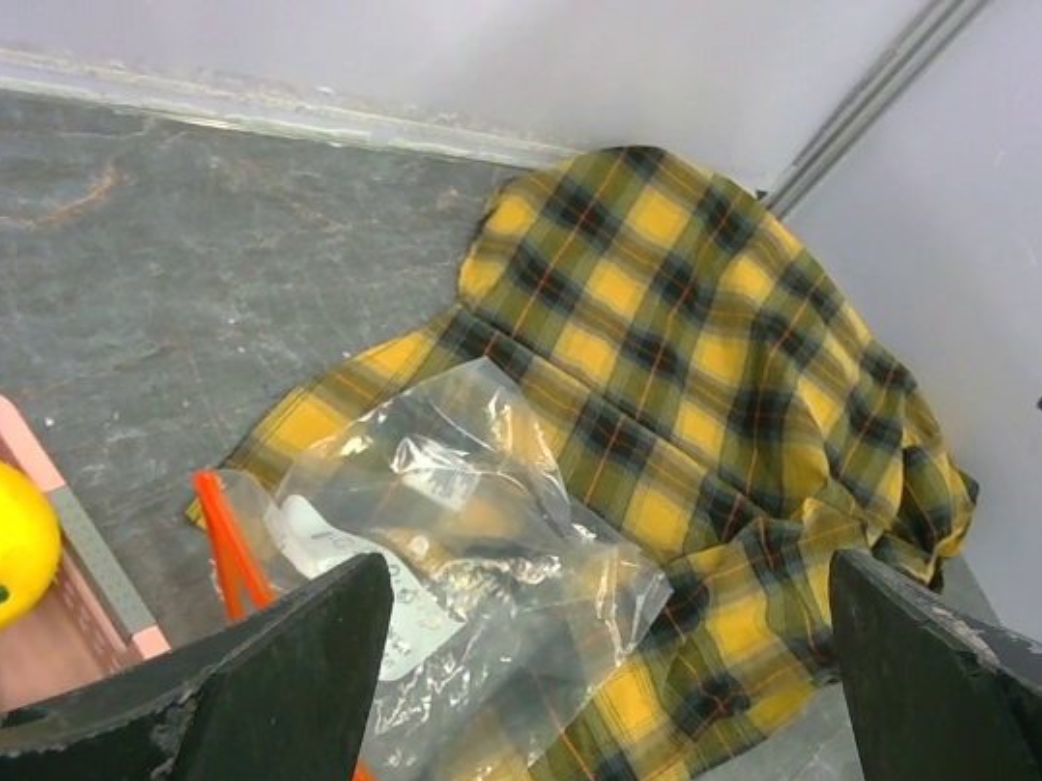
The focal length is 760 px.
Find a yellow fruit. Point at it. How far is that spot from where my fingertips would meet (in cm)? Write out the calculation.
Where the fingertips would meet: pixel (604, 560), depth ≈ 14.9 cm
Yellow fruit: pixel (16, 544), depth ≈ 30.2 cm
Forward = object depth - fingertip depth = 30.2 - 14.9 = 15.3 cm
Right of the fingertips ≈ -24.1 cm
Down from the fingertips ≈ 1.4 cm
Straight-line distance = √(forward² + right² + down²) = √(15.3² + (-24.1)² + 1.4²) = 28.6 cm
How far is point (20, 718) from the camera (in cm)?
7.2
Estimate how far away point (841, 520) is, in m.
0.664
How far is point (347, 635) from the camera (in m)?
0.123
